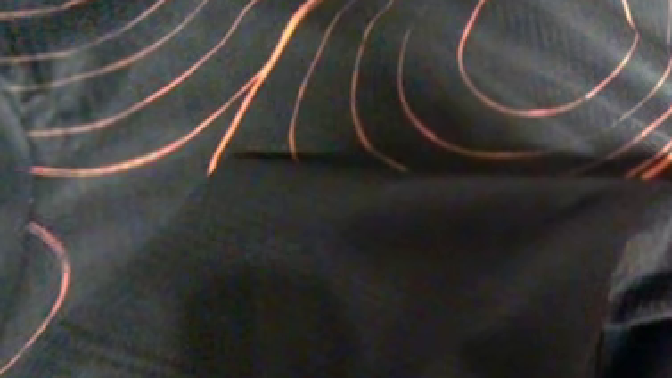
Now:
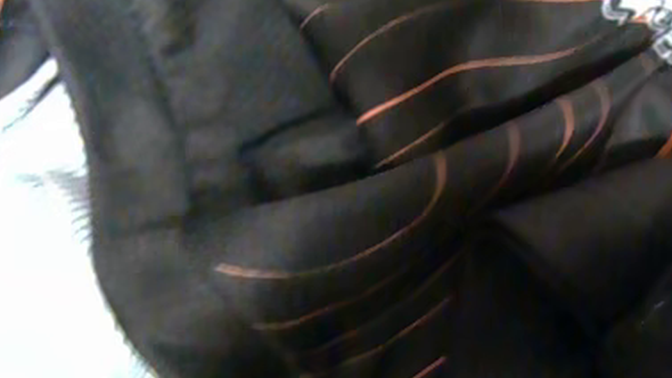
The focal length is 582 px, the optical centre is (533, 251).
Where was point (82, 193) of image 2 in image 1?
out of view
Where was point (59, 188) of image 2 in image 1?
out of view
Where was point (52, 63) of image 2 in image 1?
out of view
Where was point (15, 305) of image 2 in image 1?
out of view
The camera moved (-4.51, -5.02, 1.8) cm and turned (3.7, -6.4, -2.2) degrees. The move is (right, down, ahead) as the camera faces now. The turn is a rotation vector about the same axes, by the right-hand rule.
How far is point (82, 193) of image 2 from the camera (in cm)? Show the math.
Same point in image 1: out of view, so can't triangulate
Depth by eye ≈ 10.7 cm
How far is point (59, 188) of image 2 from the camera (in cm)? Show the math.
Same point in image 1: out of view, so can't triangulate
Depth by eye ≈ 10.6 cm
